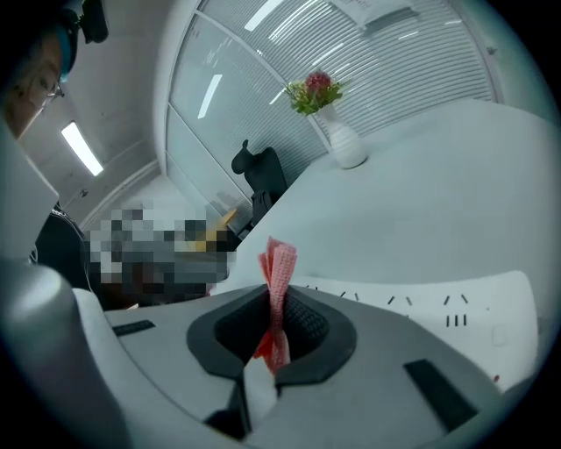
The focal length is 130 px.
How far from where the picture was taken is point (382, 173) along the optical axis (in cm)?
25.0

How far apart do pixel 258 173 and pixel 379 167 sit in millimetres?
919

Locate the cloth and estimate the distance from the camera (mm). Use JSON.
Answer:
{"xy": [276, 281], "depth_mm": 92}

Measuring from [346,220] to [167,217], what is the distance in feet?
12.886

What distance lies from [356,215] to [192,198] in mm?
3367

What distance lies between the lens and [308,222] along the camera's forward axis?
30.6 cm

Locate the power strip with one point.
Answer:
(437, 311)

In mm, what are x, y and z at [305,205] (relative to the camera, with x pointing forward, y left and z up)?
(391, -83, 44)

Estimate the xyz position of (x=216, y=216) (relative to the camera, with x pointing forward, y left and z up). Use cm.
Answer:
(262.8, 129.9, 8.4)

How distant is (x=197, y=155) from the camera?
1.536m

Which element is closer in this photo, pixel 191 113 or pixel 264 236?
pixel 264 236

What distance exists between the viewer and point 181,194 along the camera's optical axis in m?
3.040

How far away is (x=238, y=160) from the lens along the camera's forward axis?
0.995 m

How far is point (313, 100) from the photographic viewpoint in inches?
11.20

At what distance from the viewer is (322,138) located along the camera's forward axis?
28.95 inches

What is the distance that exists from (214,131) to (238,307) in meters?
1.561

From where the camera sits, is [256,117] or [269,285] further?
[256,117]

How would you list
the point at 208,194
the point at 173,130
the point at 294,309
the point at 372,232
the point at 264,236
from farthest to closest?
the point at 208,194 > the point at 173,130 > the point at 264,236 > the point at 372,232 > the point at 294,309

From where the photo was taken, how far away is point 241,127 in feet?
3.194
